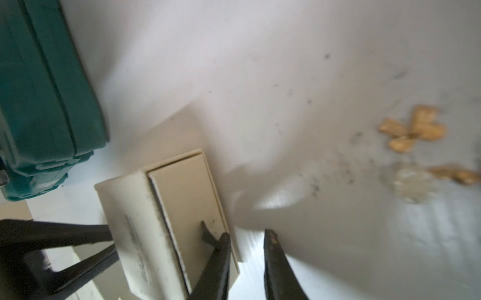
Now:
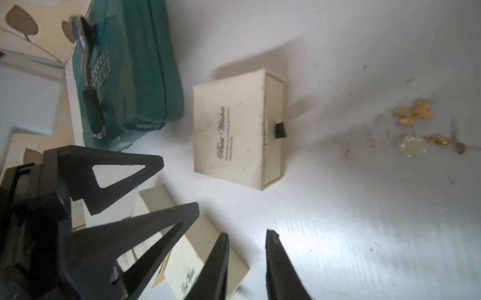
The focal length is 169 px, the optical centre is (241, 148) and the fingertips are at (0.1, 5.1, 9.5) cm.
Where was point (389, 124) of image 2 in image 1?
[374, 147]
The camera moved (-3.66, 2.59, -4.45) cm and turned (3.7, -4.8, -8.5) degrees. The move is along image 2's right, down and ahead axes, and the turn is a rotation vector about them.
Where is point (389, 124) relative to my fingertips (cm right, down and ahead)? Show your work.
Same point in image 1: (374, 147)
Lens distortion: small
Corrected for the turn = (374, 147) rotated by (-3.7, 4.8, 8.5) degrees = (397, 181)
Parallax in y = 181 - 124 = 57 px
Pixels from centre = 181 - 148 = 33 px
Depth = (focal length * move down - pixels from centre * move ahead) / parallax = (169 * 2.59 - 33 * (-4.45)) / 57 = (437.71 - (-146.85)) / 57 = 584.56 / 57 = 10.3 cm
Right of the camera = (x - centre x) * depth / focal length = (389 - 241) * 10.3 / 169 = 9.0 cm
Down from the camera = (y - centre y) * depth / focal length = (124 - 148) * 10.3 / 169 = -1.5 cm
From the fingertips = (right, down, depth) - fingertips = (9.0, -1.5, 10.3) - (0.1, 5.1, 9.5) = (8.9, -6.6, 0.8) cm
Between the fingers? no
